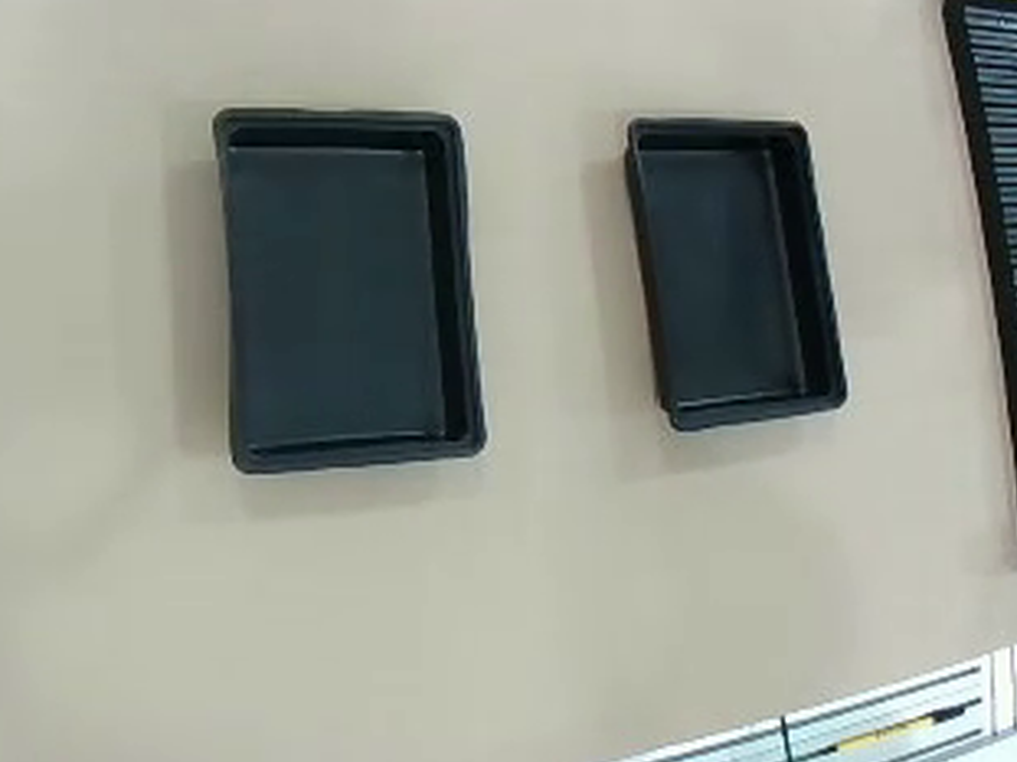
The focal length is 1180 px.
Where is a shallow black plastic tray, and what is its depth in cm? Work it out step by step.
Location: (348, 204)
Edge pixels: (230, 293), (468, 282)
Size in pixels = sqrt((468 - 230)**2 + (293 - 282)**2) = 238 px
Physical size ~ 13.1 cm
Depth = focal length * physical size / size in pixels = 1180 * 13.1 / 238 = 64.9 cm
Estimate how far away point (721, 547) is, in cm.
73.4
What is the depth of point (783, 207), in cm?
75.3
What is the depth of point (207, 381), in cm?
61.2
